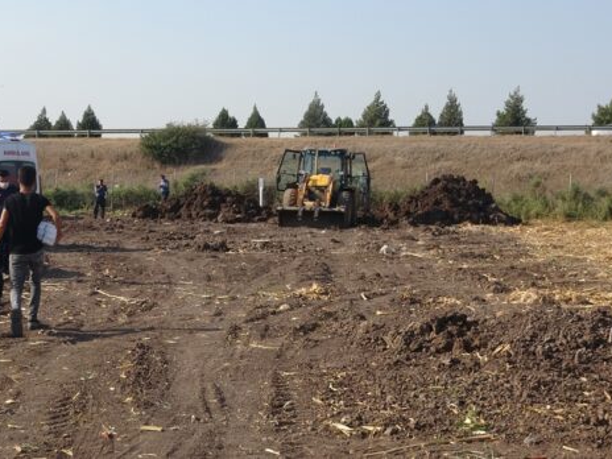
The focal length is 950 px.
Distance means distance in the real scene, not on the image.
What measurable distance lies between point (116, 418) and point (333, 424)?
4.95ft

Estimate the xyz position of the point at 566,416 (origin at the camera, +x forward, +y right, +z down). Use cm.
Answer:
(663, 178, 128)

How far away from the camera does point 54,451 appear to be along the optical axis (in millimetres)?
5846

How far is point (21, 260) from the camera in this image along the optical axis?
9606 mm

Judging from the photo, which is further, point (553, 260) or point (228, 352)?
point (553, 260)

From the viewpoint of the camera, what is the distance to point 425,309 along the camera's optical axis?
1112 cm

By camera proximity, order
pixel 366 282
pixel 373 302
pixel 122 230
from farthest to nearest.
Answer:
pixel 122 230 > pixel 366 282 > pixel 373 302

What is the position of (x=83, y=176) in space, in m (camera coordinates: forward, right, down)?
(54.69, -12.92, -3.11)

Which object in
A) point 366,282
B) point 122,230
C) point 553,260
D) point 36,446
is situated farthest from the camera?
point 122,230

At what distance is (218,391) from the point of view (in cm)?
744

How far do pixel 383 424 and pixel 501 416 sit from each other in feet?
2.79

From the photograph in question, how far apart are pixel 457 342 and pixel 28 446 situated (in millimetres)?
4023

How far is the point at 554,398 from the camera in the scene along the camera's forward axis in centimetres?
701

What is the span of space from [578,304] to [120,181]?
45.2 metres

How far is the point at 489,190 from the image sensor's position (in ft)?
152

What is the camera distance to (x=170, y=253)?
63.3 ft

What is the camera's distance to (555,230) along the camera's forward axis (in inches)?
1146

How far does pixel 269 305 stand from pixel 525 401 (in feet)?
17.6

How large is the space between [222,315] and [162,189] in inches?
1105

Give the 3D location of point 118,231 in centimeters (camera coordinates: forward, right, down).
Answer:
(2639, -526, 6)

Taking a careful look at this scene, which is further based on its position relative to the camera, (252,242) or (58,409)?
(252,242)

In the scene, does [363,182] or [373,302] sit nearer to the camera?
[373,302]

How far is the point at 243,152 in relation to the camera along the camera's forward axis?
58.3 meters
